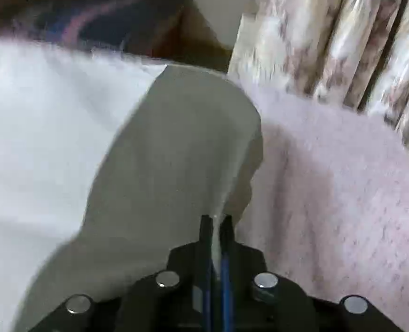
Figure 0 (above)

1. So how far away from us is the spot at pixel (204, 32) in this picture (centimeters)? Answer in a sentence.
The spot at pixel (204, 32) appears at a camera distance of 232.0 cm.
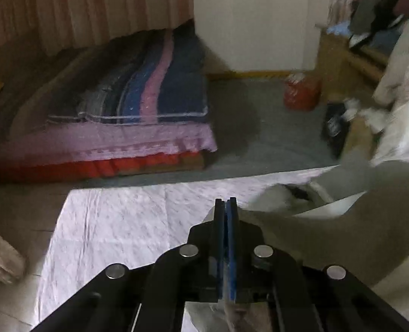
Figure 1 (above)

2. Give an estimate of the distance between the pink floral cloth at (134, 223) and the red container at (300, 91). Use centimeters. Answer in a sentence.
Taking depth into account, the pink floral cloth at (134, 223) and the red container at (300, 91) are 178.2 cm apart.
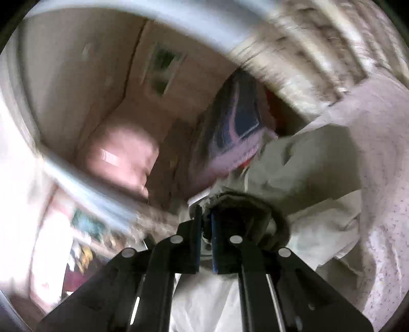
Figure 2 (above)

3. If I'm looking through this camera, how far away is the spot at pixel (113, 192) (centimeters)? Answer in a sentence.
The distance between the camera and the spot at pixel (113, 192) comes out to 144.9 cm.
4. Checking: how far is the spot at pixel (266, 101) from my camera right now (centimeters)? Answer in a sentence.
The spot at pixel (266, 101) has a depth from the camera of 141.7 cm.
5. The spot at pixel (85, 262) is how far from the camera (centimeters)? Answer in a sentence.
As far as I can tell, the spot at pixel (85, 262) is 169.2 cm from the camera.
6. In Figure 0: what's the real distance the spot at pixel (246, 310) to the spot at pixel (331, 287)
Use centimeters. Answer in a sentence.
The spot at pixel (246, 310) and the spot at pixel (331, 287) are 14.1 cm apart.
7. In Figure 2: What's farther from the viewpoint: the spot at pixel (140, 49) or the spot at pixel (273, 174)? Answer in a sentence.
Comparing the spot at pixel (273, 174) and the spot at pixel (140, 49), the more distant object is the spot at pixel (140, 49).
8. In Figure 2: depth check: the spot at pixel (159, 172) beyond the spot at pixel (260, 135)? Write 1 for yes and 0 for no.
1
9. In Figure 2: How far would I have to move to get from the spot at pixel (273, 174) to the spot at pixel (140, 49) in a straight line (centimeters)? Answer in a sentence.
The spot at pixel (273, 174) and the spot at pixel (140, 49) are 345.7 cm apart.
